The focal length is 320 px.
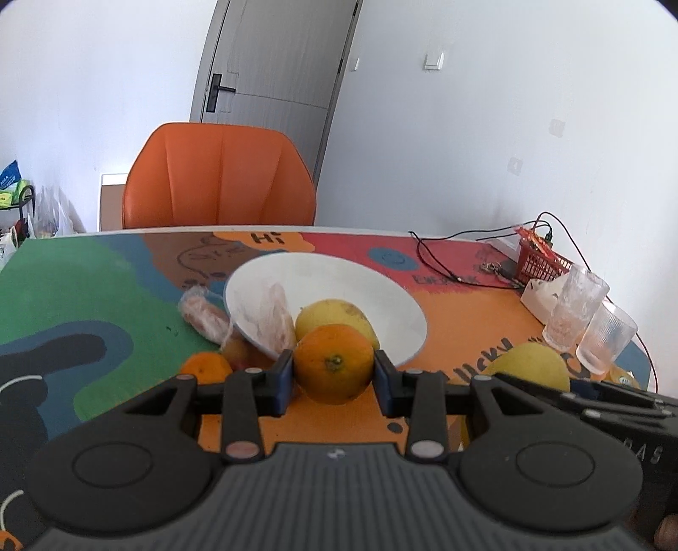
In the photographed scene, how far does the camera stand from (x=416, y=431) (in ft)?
0.22

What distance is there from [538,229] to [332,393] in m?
0.85

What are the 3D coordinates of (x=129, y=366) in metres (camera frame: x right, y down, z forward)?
(-0.174, 0.071, 0.219)

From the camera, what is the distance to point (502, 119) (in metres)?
0.86

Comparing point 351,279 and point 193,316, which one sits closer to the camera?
point 193,316

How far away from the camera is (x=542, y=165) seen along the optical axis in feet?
2.51

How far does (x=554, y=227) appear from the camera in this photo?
75.7 centimetres

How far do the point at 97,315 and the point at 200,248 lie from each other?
201mm

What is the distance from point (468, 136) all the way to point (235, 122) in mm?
1305

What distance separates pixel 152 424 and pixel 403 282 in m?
0.45

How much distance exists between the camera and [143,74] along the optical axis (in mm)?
1195

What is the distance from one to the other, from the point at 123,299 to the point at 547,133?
109.7cm

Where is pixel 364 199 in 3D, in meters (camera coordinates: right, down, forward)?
(0.153, -0.432, 1.601)

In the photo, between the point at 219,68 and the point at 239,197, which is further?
the point at 219,68

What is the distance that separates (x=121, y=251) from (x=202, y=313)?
0.22 metres

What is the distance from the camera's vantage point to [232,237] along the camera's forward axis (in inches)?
19.22

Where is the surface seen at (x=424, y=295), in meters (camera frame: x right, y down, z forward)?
(0.134, 0.019, 0.460)

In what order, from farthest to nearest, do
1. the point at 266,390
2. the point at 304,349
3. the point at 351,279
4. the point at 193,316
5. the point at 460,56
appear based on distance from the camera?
the point at 460,56 > the point at 351,279 > the point at 193,316 > the point at 304,349 > the point at 266,390

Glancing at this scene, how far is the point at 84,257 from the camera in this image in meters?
0.33

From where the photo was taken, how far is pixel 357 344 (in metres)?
0.13

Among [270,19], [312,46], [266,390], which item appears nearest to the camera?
[266,390]

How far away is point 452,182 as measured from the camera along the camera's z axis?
1.10 m

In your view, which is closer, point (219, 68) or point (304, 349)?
point (304, 349)
